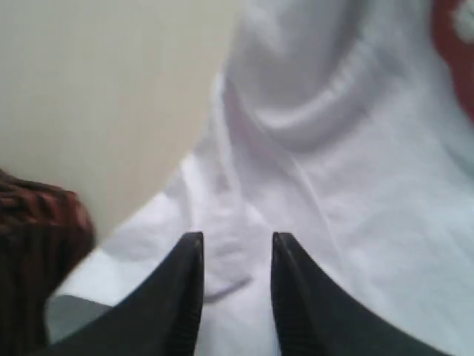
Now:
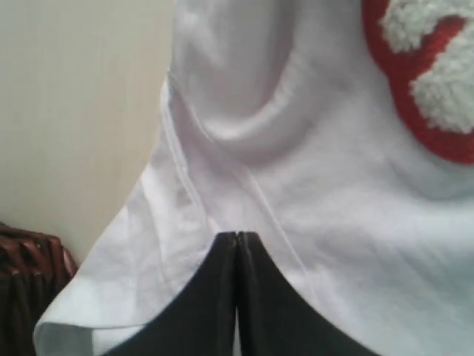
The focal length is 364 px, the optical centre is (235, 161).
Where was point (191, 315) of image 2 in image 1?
on the gripper
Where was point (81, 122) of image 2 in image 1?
[104, 79]
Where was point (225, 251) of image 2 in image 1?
on the gripper
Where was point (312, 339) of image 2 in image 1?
on the gripper
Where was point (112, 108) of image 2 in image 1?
[136, 66]
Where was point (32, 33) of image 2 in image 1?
out of view
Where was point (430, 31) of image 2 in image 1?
out of view
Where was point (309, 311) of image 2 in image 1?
on the gripper
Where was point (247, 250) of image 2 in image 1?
on the gripper
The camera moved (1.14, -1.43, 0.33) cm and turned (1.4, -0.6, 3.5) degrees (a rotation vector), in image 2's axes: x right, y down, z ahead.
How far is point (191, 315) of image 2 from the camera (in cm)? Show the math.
Same point in image 1: it moves with the camera, so can't triangulate
Depth by eye: about 7.1 cm
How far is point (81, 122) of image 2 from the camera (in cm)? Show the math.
Same point in image 1: (104, 79)
Lens distortion: small
With the camera's turn undone = (104, 79) rotated by (-1.4, 0.6, -3.5) degrees = (104, 97)
Parallax in y = 97 - 122 = -25 px
Pixels from centre = 97 - 161 = -64 px
Depth = (focal length * move down - pixels from centre * move ahead) / parallax = (364 * (-1.43) - (-64) * 0.33) / (-25) = (-520.52 - (-21.12)) / (-25) = -499.4 / (-25) = 20.0 cm
